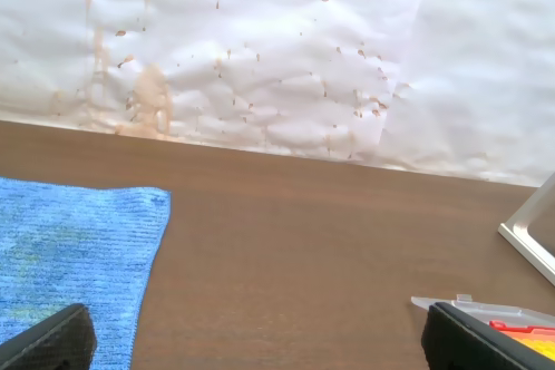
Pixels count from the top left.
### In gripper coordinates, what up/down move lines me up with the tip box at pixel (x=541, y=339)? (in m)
down by 0.140 metres

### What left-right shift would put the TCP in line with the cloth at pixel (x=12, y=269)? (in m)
left by 0.216 metres

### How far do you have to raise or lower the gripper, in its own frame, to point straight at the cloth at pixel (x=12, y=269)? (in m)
down by 0.123 metres

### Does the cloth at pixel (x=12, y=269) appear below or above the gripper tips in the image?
above

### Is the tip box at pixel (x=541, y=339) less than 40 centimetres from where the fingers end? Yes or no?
yes

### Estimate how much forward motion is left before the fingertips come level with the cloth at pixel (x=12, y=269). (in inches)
6.4 inches

